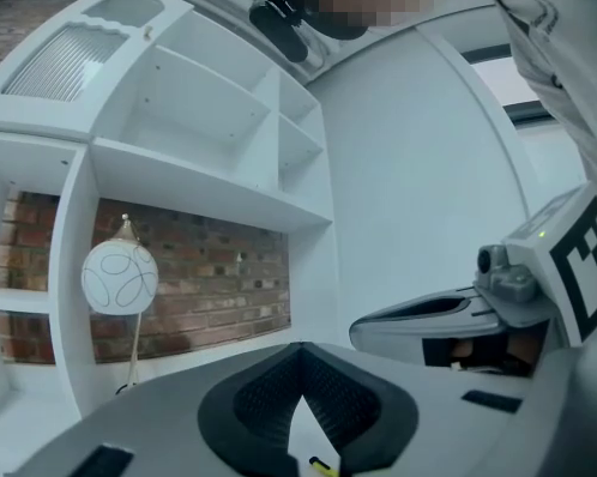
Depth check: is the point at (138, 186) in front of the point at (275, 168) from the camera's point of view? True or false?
True.
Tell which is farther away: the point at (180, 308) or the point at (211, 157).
point at (211, 157)
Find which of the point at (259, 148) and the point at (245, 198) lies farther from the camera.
point at (259, 148)
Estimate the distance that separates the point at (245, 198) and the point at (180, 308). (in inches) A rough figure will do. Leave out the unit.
16
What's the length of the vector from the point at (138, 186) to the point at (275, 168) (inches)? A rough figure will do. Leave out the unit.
14
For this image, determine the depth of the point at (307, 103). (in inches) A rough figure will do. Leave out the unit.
31
